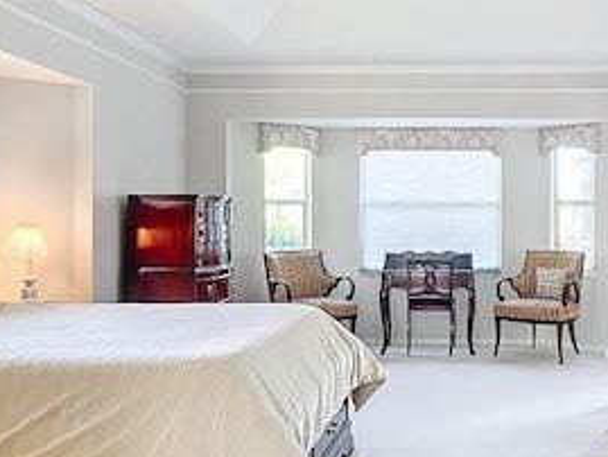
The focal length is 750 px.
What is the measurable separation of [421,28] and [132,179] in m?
2.54

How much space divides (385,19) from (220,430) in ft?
14.1

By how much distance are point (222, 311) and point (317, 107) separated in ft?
11.2

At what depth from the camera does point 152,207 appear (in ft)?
18.8

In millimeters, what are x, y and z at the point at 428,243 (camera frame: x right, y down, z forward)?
(1301, 150, 7619)

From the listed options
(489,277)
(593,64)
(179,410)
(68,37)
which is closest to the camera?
(179,410)

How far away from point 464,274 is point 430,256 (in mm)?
431

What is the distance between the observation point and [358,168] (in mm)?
7643

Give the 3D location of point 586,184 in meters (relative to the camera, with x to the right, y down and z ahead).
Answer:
(2.79, -0.44, 7.00)

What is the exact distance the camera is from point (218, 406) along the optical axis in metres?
2.43

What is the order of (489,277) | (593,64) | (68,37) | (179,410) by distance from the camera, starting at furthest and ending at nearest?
(489,277) > (593,64) > (68,37) > (179,410)

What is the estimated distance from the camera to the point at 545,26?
575cm

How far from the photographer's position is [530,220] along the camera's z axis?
23.8ft

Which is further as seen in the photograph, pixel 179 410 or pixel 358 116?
pixel 358 116

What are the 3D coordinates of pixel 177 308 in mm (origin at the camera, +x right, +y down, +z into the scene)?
(-616, 408, 4031)

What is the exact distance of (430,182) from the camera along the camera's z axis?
7.59 metres

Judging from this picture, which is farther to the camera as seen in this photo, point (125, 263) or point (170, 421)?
point (125, 263)

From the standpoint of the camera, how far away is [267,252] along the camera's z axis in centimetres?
721

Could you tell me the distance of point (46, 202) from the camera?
5398 mm

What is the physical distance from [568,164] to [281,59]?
2957 millimetres

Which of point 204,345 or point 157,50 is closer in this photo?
point 204,345

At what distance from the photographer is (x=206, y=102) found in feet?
23.0

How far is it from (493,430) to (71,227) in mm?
3112
